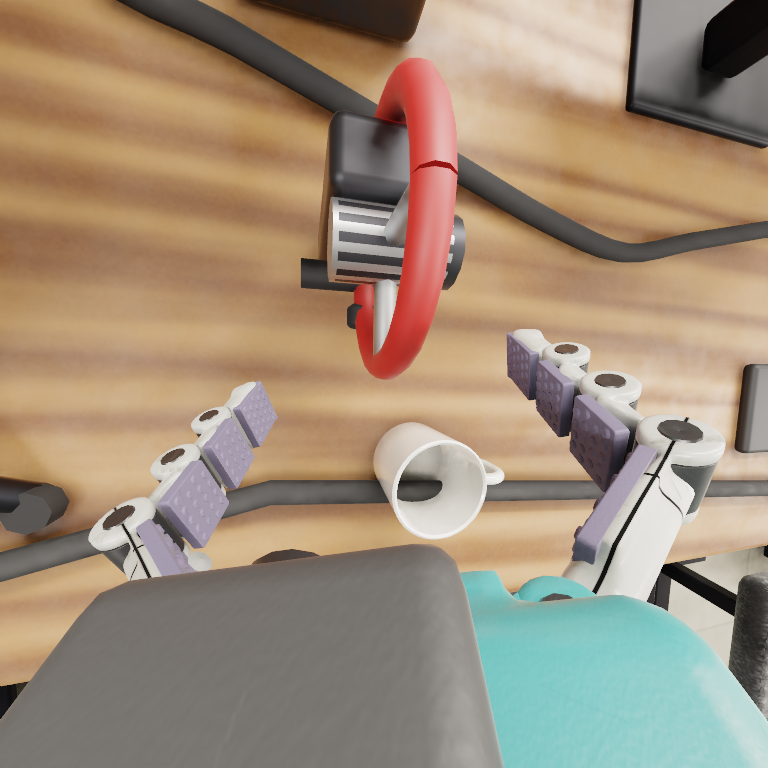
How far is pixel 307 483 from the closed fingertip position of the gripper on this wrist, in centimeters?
20.5

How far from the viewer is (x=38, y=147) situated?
0.257 meters

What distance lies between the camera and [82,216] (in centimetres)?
26.7

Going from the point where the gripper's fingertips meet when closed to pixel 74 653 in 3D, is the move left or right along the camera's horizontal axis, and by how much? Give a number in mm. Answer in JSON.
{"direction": "left", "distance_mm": 22}

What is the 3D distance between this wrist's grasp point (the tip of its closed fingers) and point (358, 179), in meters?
0.102

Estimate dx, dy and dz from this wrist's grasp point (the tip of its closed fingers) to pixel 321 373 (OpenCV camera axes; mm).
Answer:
(-66, -8, 178)

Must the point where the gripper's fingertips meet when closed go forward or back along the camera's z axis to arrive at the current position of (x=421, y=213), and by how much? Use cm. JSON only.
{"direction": "back", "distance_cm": 3.9}

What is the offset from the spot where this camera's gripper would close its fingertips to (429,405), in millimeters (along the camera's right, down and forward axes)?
(53, 28, 211)

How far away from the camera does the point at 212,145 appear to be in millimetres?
286

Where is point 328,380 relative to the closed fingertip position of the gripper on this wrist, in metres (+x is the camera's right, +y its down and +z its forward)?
(-0.059, -0.001, 0.180)

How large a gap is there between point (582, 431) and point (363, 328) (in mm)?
166

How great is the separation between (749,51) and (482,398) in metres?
0.522

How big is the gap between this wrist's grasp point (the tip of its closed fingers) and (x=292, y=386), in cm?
19.6

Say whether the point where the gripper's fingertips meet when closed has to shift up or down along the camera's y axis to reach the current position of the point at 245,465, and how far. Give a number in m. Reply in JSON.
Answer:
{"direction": "down", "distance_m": 0.036}

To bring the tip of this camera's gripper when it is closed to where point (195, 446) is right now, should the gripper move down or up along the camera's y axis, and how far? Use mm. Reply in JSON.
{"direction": "down", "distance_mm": 25}

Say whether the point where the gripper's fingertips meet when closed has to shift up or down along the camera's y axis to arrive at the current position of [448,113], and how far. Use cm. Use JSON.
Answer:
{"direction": "up", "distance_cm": 9.2}

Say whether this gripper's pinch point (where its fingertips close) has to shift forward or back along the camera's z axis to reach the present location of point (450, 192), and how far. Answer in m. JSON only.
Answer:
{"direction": "back", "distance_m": 0.039}

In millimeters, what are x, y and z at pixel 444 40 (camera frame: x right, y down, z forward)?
(64, -366, 329)

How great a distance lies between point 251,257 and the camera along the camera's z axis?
0.302 meters

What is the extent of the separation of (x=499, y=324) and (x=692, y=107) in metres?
0.389
